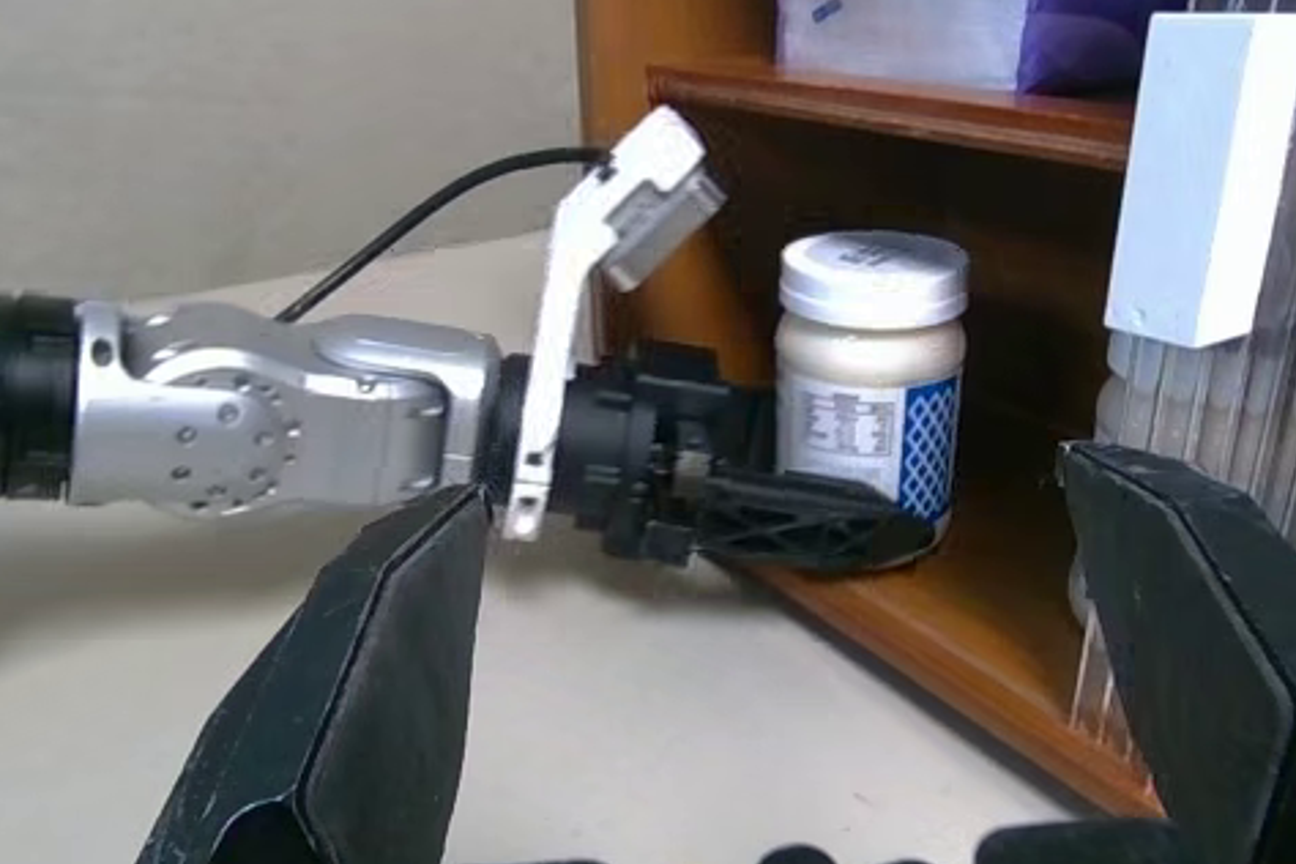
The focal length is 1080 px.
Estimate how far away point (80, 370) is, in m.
0.258
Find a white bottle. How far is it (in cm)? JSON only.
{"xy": [868, 343], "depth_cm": 30.1}
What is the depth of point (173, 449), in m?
0.269
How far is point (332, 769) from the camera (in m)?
0.069
